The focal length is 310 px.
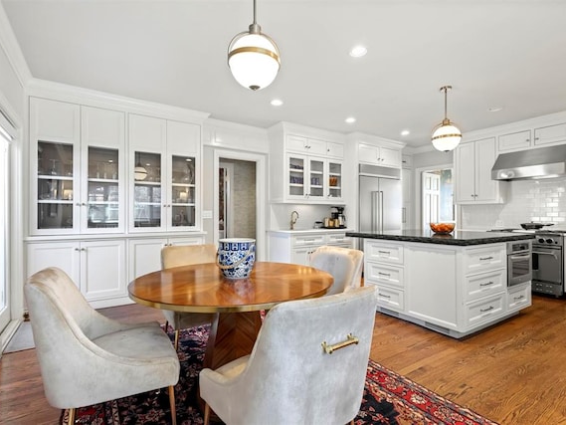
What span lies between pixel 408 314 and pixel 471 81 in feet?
8.30

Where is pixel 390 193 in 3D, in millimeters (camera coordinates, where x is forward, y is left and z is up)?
(5853, -2028, 357)

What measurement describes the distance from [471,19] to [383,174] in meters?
3.61

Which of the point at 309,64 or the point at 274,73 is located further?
the point at 309,64

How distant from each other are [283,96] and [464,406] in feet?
11.0

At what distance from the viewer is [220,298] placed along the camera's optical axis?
4.31 feet

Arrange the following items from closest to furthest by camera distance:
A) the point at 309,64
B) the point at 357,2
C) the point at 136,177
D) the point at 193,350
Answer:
the point at 357,2, the point at 193,350, the point at 309,64, the point at 136,177

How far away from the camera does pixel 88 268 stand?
357 centimetres

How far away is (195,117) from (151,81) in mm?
1011

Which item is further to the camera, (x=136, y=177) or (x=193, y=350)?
(x=136, y=177)

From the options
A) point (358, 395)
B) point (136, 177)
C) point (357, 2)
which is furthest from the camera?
point (136, 177)

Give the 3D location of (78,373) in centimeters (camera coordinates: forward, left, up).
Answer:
(123, 80, -63)

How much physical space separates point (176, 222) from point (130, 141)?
1140 mm

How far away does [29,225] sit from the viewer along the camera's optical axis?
331cm

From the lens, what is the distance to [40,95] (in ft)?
11.0

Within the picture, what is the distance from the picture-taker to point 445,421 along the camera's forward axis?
1.62m

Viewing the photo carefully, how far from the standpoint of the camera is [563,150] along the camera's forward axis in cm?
423

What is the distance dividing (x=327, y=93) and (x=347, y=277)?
7.83 ft

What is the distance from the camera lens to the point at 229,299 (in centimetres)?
130

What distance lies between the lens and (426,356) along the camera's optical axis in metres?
2.38

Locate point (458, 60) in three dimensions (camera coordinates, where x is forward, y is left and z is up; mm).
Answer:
(2849, -1613, 1402)

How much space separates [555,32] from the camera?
2.40 meters

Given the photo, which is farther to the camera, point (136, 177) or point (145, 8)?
point (136, 177)
